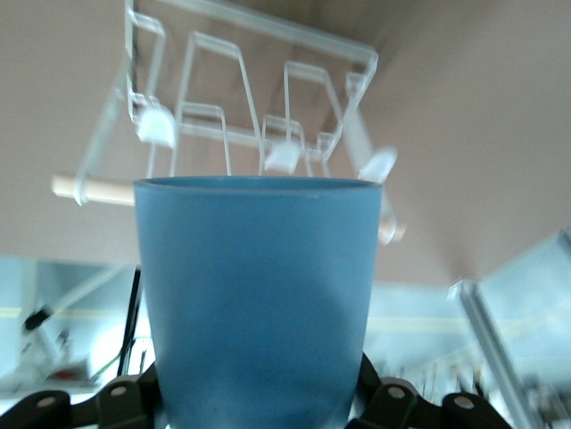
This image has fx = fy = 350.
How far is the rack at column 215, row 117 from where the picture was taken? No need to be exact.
376 millimetres
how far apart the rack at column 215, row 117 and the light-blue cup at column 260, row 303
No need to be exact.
329 millimetres
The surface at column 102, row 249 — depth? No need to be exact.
548 millimetres
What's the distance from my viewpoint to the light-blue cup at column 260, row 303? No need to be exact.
83 millimetres
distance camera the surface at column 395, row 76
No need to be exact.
365 millimetres
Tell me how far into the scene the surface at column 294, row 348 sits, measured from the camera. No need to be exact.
90 millimetres
